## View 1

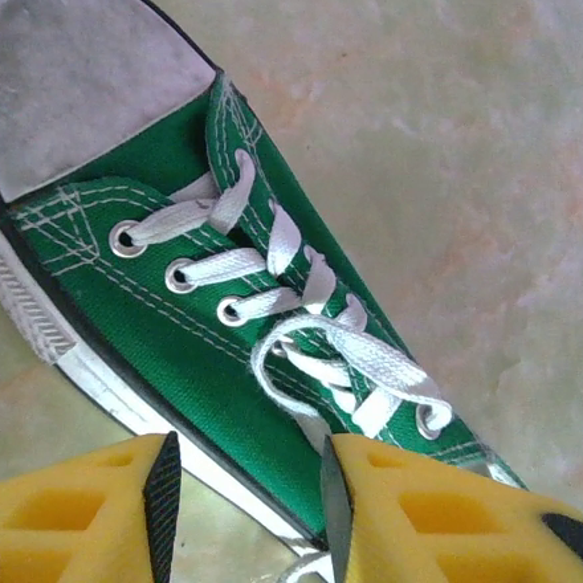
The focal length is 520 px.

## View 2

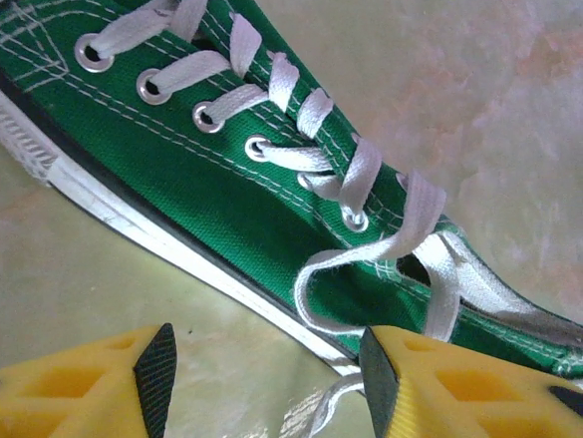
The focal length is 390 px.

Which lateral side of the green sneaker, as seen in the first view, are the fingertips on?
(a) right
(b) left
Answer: (a) right
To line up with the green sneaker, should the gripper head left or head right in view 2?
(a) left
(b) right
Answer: (a) left
